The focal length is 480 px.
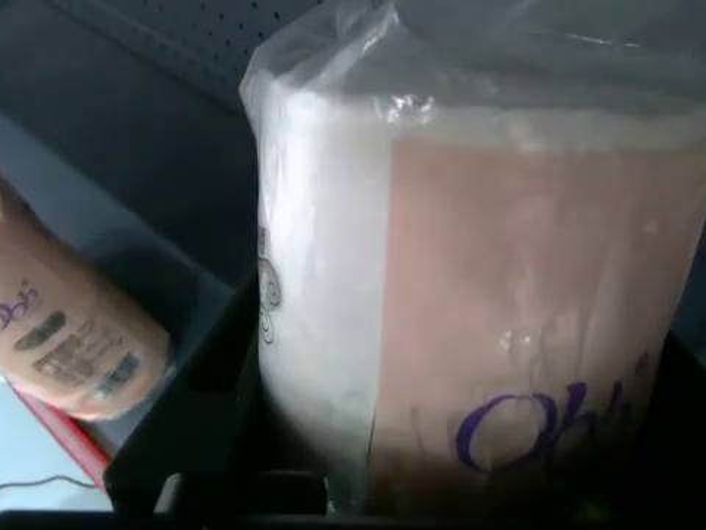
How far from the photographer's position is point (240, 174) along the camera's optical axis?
516 millimetres

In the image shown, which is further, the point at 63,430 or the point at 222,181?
the point at 222,181

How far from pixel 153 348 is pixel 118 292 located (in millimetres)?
55

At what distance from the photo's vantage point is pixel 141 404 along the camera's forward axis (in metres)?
0.36

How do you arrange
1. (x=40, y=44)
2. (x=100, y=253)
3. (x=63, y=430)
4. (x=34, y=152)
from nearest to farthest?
(x=63, y=430) < (x=100, y=253) < (x=34, y=152) < (x=40, y=44)

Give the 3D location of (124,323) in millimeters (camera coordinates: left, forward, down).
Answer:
(145, 327, 37)

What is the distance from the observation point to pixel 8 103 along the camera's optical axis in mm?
609

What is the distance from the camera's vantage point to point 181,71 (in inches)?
23.50

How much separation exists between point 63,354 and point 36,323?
3.4 centimetres

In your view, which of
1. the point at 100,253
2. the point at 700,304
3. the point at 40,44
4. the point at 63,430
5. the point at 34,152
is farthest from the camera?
the point at 40,44

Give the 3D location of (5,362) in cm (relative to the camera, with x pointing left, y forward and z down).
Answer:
(17.4, 26.2, 4.9)

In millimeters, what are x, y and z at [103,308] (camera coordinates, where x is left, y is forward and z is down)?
(147, 305, 26)

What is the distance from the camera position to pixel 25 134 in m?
0.57

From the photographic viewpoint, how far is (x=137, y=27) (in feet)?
2.00

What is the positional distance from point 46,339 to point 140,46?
48.5 centimetres

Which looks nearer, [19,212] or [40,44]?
[19,212]

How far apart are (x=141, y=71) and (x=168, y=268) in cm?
31.0

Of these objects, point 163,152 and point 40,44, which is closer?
point 163,152

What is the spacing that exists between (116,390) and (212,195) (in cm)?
22.4

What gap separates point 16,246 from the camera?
0.770 ft

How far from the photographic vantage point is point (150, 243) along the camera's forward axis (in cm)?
47.3

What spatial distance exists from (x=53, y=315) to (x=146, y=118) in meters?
0.37

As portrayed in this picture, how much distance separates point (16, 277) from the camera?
239 mm
